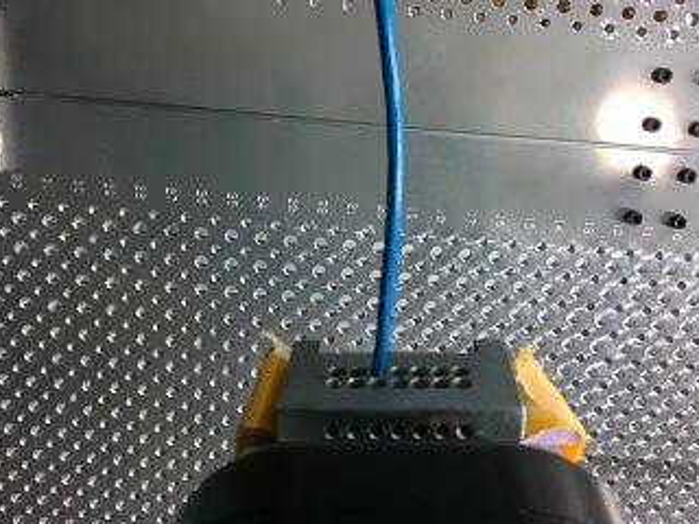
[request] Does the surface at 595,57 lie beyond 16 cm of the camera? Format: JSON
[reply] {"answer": true}
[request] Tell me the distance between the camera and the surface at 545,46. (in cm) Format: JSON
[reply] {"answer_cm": 40.6}
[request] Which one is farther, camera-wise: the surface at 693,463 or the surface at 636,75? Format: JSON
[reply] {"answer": "surface at 693,463"}
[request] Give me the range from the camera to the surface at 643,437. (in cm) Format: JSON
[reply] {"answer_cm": 48.0}
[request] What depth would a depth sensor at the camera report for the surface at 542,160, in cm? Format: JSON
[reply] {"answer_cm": 42.6}
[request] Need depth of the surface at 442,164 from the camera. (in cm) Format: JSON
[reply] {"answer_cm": 43.0}
